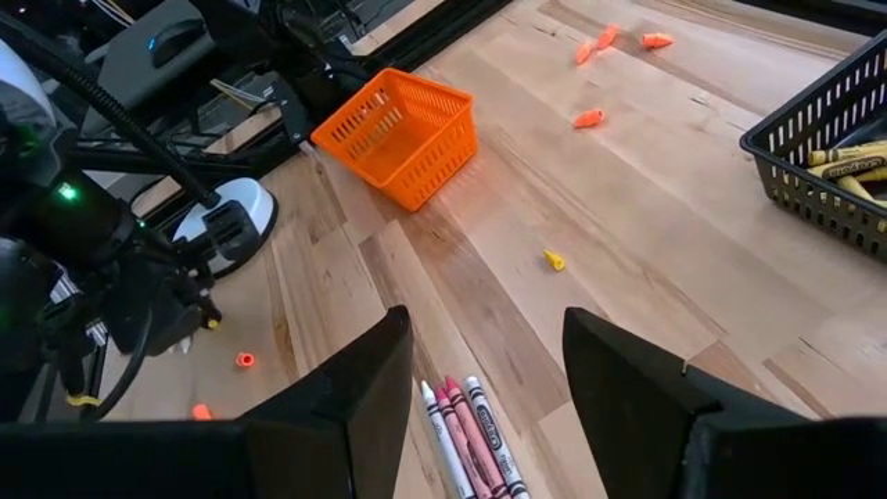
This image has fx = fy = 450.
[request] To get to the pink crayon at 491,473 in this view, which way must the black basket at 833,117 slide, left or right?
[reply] left
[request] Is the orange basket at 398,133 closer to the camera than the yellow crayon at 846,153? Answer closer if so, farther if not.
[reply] farther
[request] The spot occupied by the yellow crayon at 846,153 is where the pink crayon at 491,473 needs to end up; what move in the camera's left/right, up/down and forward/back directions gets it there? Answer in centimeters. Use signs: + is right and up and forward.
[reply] [21.3, 18.5, 1.0]
